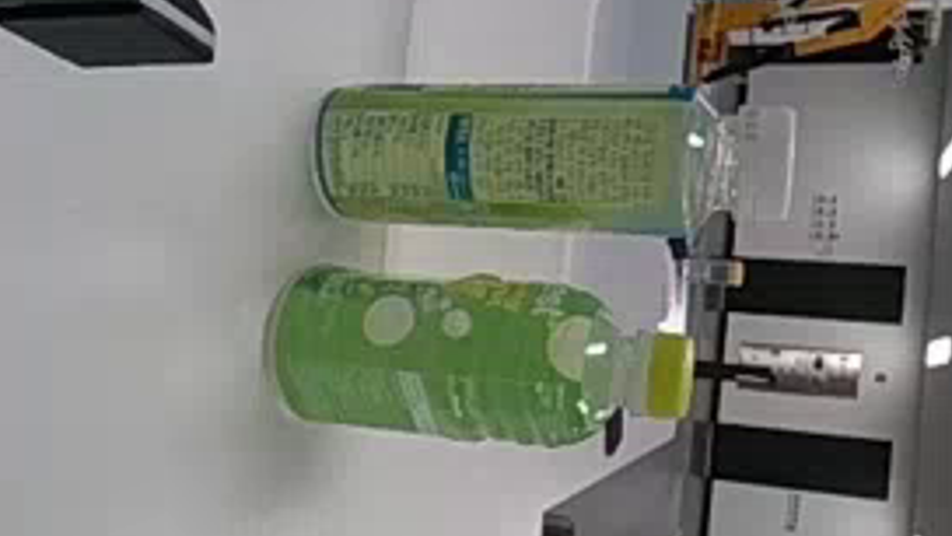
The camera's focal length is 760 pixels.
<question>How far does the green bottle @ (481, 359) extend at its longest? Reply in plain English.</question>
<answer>Measured end to end, the green bottle @ (481, 359) is approximately 14 centimetres.</answer>
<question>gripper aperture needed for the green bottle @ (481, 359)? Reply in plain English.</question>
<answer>The physical width of the green bottle @ (481, 359) comes out to 5 centimetres.</answer>
